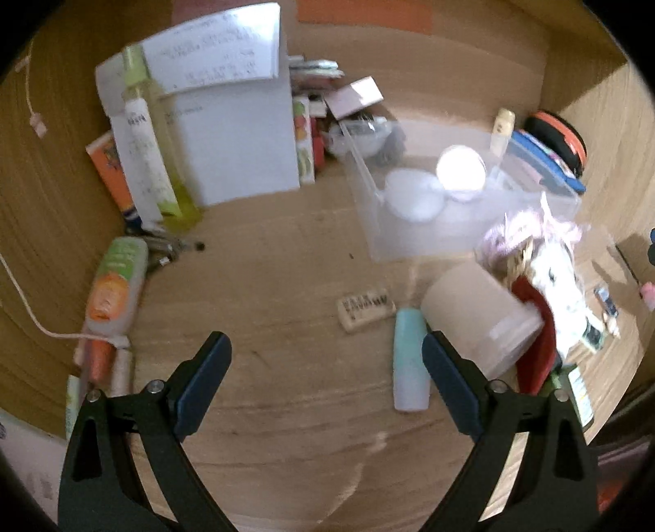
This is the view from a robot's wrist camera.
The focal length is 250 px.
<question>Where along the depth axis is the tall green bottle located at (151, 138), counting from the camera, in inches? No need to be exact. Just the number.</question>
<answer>7</answer>
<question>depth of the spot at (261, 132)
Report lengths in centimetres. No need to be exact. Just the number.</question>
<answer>24</answer>
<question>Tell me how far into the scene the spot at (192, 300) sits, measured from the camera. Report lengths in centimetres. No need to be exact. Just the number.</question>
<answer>21</answer>
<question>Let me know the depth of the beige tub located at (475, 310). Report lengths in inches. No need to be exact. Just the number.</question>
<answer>5</answer>
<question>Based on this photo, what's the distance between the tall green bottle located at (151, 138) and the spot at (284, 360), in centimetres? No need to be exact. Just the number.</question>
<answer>24</answer>
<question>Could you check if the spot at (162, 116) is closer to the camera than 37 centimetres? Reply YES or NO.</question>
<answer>YES</answer>
